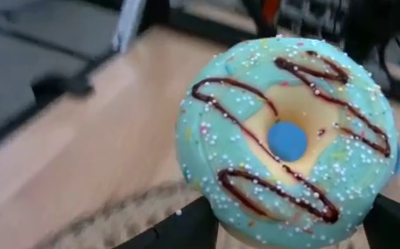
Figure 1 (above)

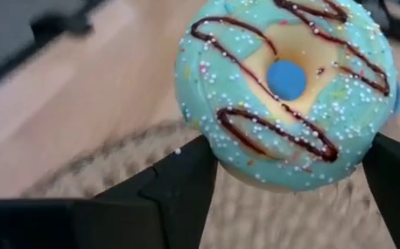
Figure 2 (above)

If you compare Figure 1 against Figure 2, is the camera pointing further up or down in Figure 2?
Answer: Down
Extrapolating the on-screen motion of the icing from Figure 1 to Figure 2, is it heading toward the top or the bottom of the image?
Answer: The top
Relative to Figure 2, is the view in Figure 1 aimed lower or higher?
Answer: Higher
